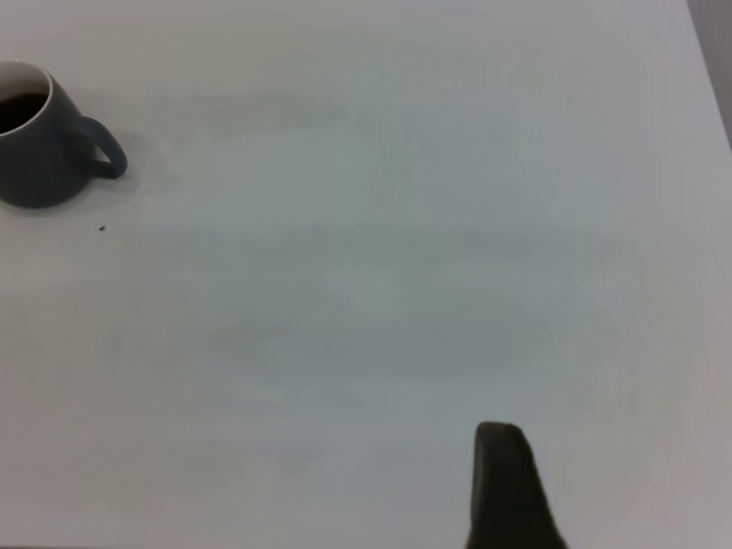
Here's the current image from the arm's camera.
The 3D distance between the surface at 34,488 and the surface at 175,432 comes to 9.5 centimeters.
The surface at 233,125 is farther from the camera than the surface at 175,432 by 13.1 centimeters.
The vector from the surface at 233,125 to the surface at 183,217 has a length of 10.2 centimeters.
Along the camera's viewing axis, the surface at 183,217 is 56.3 centimeters out.
Of the surface at 551,326 and the surface at 207,137, the lower depth value goes to the surface at 551,326.
The distance of the surface at 84,527 from the surface at 551,326 is about 34.8 centimeters.
Along the camera's viewing axis, the surface at 34,488 is 46.1 centimeters out.
Along the camera's viewing axis, the surface at 84,527 is 44.8 centimeters out.
